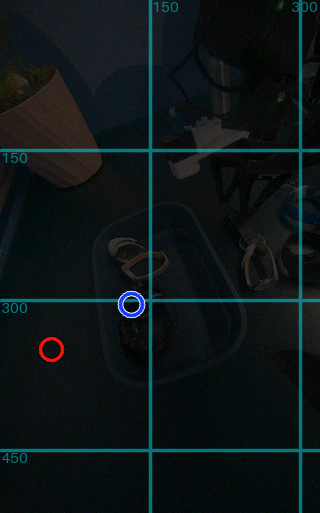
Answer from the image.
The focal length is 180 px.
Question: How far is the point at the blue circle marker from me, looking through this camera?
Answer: 25.5 centimeters.

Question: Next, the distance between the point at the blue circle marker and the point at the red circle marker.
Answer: 15.5 centimeters or so.

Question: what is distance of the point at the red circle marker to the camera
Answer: 28.9 centimeters.

